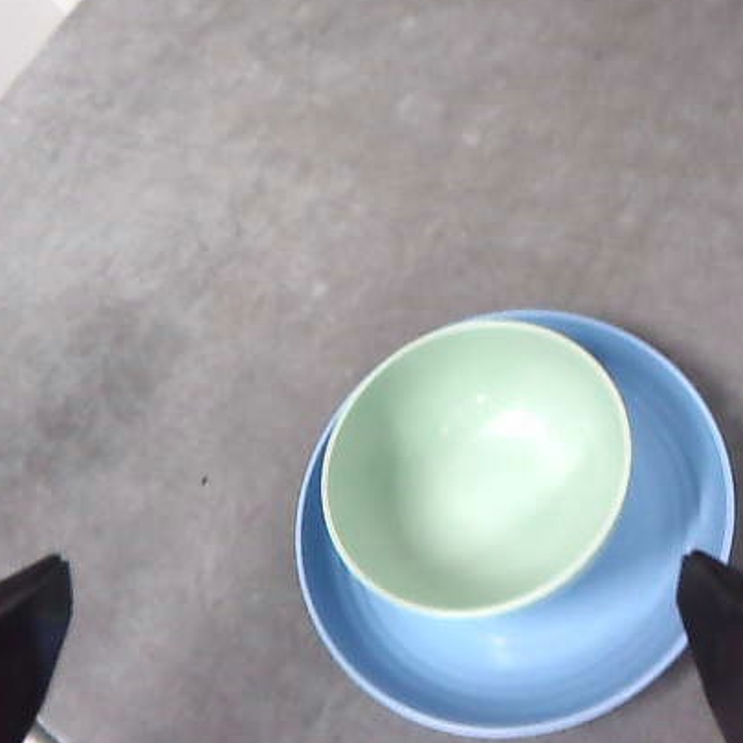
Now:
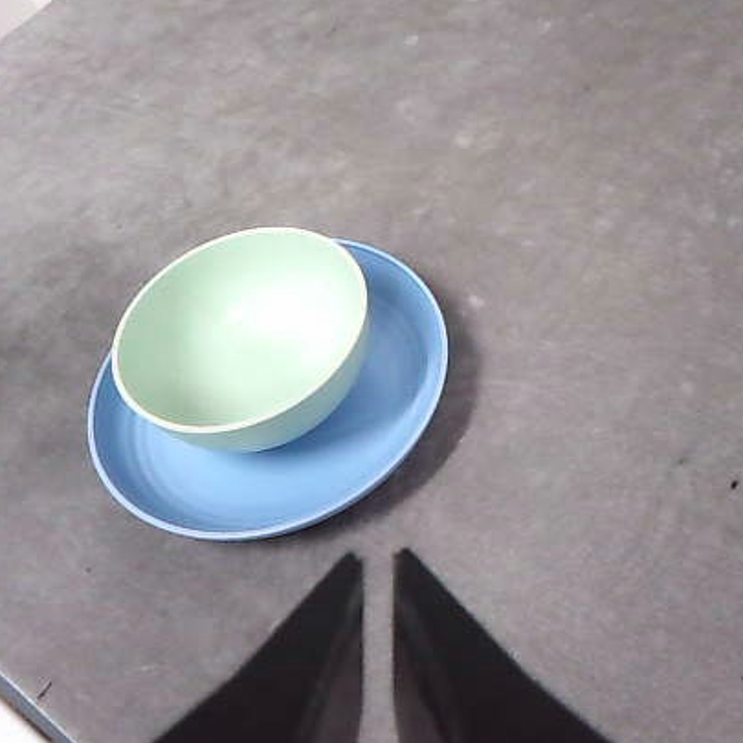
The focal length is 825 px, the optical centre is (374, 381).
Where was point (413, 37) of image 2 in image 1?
[410, 19]
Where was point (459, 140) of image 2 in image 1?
[466, 138]
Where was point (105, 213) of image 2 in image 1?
[127, 268]
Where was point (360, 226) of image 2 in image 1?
[373, 254]
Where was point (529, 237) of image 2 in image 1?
[548, 246]
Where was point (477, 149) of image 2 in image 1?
[487, 146]
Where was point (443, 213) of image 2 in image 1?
[456, 228]
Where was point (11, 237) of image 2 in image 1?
[45, 305]
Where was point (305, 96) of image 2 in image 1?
[306, 107]
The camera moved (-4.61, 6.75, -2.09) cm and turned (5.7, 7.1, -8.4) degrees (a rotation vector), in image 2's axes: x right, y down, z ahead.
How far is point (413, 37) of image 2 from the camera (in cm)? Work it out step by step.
Same point in image 1: (410, 19)
Lens distortion: small
Without the rotation = (410, 19) rotated by (-5.7, -7.1, 8.4) degrees = (353, 115)
Disparity in y = 115 - 37 = 78 px
Pixels from centre = 115 - 381 = -266 px
Depth = (focal length · move down - pixels from centre · move ahead) / disparity = (825 · 6.75 - (-266) · (-2.09)) / 78 = (5568.75 - 555.94) / 78 = 5012.81 / 78 = 64.3 cm
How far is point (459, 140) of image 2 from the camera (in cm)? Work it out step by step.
Same point in image 1: (466, 138)
Lens distortion: small
Without the rotation = (466, 138) rotated by (-5.7, -7.1, 8.4) degrees = (390, 234)
Disparity in y = 234 - 140 = 94 px
Pixels from centre = 234 - 381 = -147 px
Depth = (focal length · move down - pixels from centre · move ahead) / disparity = (825 · 6.75 - (-147) · (-2.09)) / 94 = (5568.75 - 307.23) / 94 = 5261.52 / 94 = 56.0 cm
